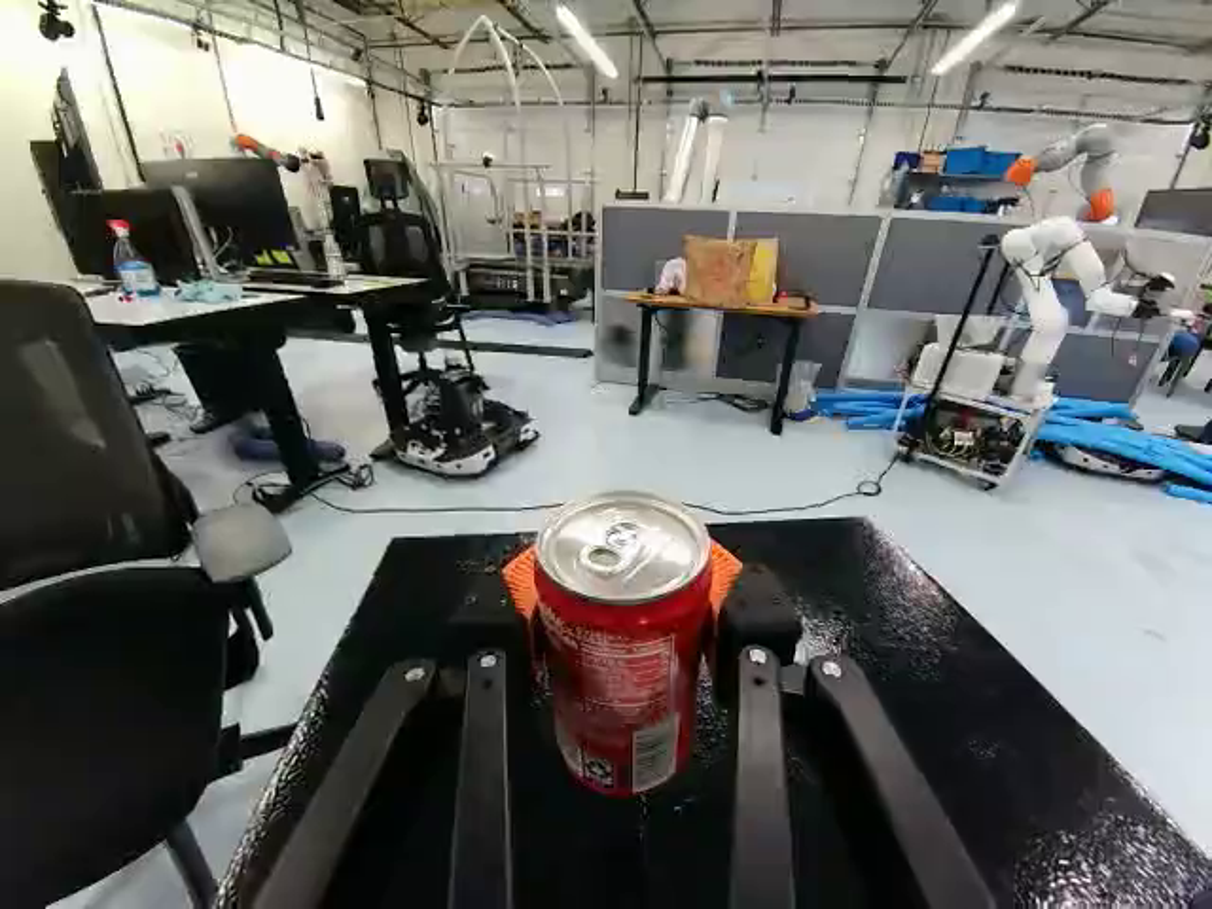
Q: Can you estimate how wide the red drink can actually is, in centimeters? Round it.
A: Width-wise, the red drink can comes in at 5 cm.
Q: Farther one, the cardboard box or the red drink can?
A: Given the cardboard box and the red drink can, the farther one from the lens is the cardboard box.
